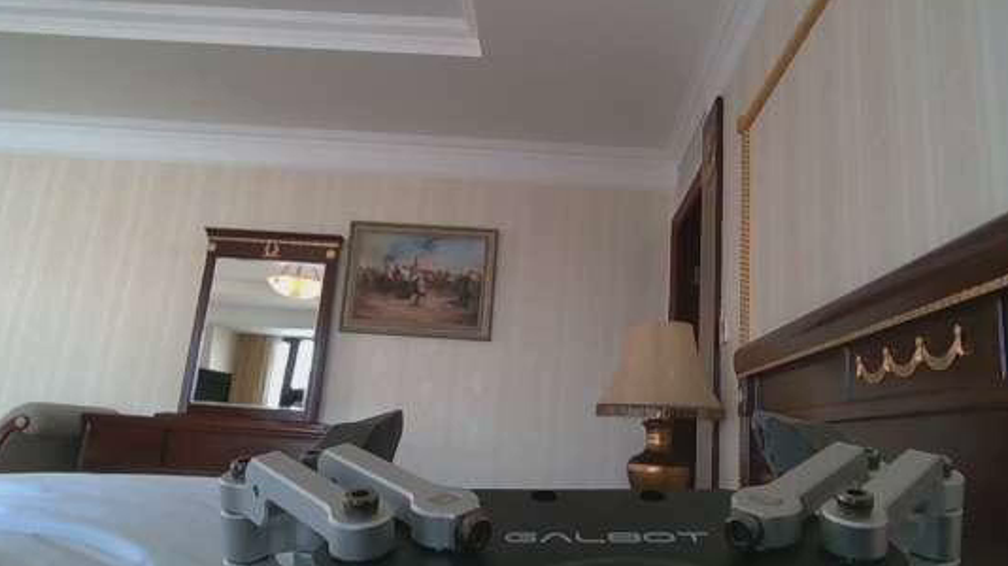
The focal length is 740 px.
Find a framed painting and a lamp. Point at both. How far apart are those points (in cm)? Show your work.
Framed painting: at (421, 280), depth ≈ 391.3 cm
Lamp: at (299, 280), depth ≈ 388.4 cm
Offset across the image ≈ 64.2 cm
Depth offset = 391.3 - 388.4 = 2.9 cm
Straight-line distance = sqrt(offset across the image^2 + depth offset^2) = sqrt(64.2^2 + 2.9^2) = 64.3 cm
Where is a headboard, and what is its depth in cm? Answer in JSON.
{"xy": [999, 353], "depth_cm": 87.5}
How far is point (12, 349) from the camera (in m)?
3.85
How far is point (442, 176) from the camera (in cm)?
406.2
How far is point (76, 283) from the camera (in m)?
3.94
